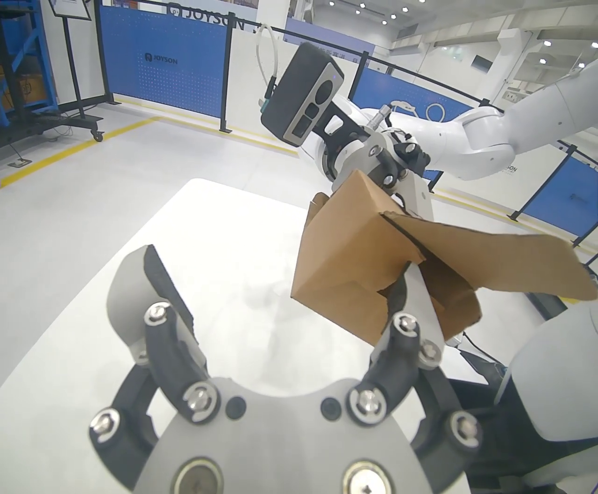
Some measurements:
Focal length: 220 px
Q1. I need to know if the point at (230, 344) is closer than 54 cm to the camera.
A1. yes

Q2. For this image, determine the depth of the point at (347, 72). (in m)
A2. 2.326 m

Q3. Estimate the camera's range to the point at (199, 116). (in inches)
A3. 110.6 in

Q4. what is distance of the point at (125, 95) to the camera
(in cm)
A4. 271.3 cm

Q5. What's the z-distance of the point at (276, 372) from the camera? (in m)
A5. 0.316 m

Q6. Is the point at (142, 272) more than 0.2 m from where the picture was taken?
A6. no

